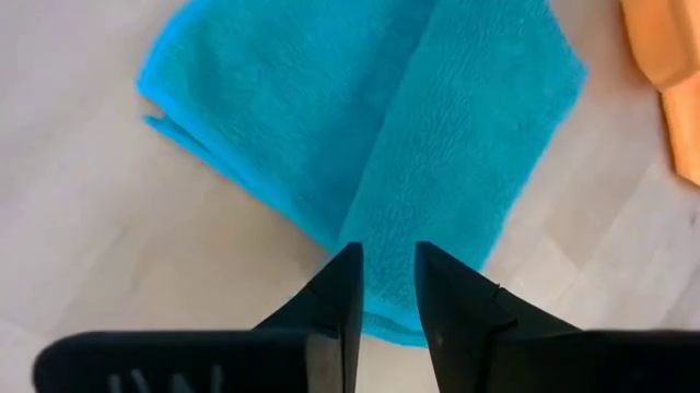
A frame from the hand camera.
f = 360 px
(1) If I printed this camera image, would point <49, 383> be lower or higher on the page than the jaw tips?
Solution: Lower.
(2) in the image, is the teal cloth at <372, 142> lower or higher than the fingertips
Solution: Higher.
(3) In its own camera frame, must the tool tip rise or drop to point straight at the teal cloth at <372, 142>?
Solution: Up.
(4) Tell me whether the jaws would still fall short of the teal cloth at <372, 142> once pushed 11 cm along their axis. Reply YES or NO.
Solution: NO.
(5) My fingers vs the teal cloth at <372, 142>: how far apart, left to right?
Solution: Left: 0.2 cm.
